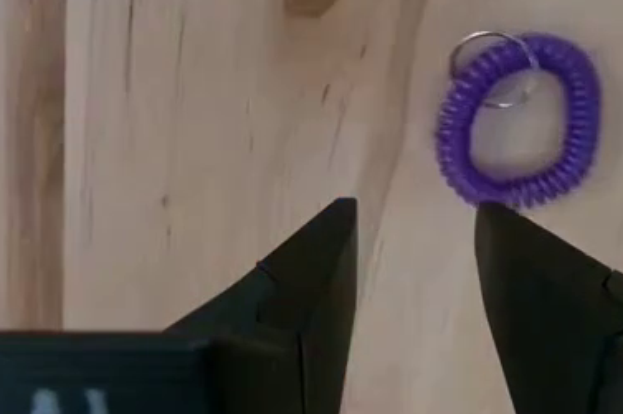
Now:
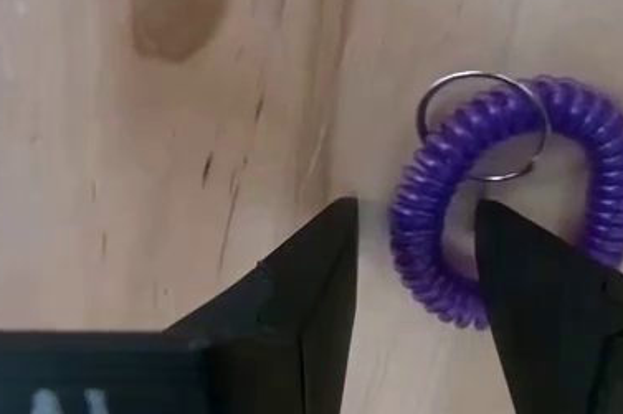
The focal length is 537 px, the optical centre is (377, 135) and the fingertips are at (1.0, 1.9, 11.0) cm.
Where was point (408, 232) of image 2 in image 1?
[446, 147]
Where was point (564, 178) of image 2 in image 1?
[549, 109]
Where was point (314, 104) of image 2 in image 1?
[399, 47]
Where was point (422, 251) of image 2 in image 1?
[455, 157]
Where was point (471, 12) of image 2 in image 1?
out of view
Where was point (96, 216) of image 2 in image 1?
[249, 129]
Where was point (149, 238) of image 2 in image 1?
[283, 143]
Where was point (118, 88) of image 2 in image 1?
[271, 39]
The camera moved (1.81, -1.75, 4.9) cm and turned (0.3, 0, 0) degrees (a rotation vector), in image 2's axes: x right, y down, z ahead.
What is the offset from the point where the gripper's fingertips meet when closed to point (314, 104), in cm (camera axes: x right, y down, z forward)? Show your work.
Same point in image 1: (399, 47)
Lens distortion: small
Corrected for the turn = (399, 47) rotated by (-0.3, 0, 0) degrees = (399, 50)
Shift in x = 399 − 314 = 85 px
Pixels from centre = 399 − 377 = 22 px
Depth = (focal length × move right − pixels from centre × move ahead) / shift = (537 × 1.81 − 22 × 4.9) / 85 = (971.97 − 107.8) / 85 = 864.17 / 85 = 10.2 cm
Right of the camera = (x − centre x) × depth / focal length = (314 − 377) × 10.2 / 537 = -1.2 cm
Down from the camera = (y − centre y) × depth / focal length = (104 − 135) × 10.2 / 537 = -0.6 cm
Offset = (right, down, depth) − fingertips = (-1.2, -0.6, 10.2) − (1.0, 1.9, 11.0) = (-2.2, -2.5, -0.8) cm
Between the fingers? no
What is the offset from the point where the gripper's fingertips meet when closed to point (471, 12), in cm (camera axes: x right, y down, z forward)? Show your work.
Same point in image 1: out of view, so can't triangulate
Depth ≈ 9.5 cm
Right of the camera = (x − centre x) × depth / focal length = (471 − 377) × 9.5 / 537 = 1.7 cm
Down from the camera = (y − centre y) × depth / focal length = (12 − 135) × 9.5 / 537 = -2.2 cm
Offset = (right, down, depth) − fingertips = (1.7, -2.2, 9.5) − (1.0, 1.9, 11.0) = (0.7, -4.1, -1.5) cm
Between the fingers? no
